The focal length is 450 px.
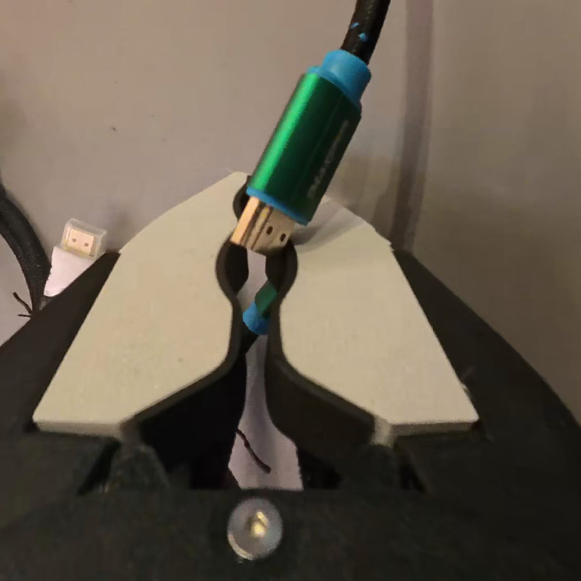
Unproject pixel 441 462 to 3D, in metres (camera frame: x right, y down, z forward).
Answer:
(0.019, 0.021, 0.065)

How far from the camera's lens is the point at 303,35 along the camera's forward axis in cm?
12.7

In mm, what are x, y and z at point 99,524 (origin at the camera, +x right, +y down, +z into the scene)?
(-21, 25, 53)

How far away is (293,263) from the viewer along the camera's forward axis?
9.4cm

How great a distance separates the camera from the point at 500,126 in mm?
113

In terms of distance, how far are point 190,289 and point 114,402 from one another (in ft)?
0.081

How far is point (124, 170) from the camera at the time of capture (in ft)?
0.568

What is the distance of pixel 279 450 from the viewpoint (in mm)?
175

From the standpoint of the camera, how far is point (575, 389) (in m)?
0.125

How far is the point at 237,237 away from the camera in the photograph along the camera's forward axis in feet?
0.295

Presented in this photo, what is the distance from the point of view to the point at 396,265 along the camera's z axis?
9.3cm

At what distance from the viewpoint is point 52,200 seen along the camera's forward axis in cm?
19.8

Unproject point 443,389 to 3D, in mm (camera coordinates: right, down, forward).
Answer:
(22, 14, 73)

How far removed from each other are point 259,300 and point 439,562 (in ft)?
0.252
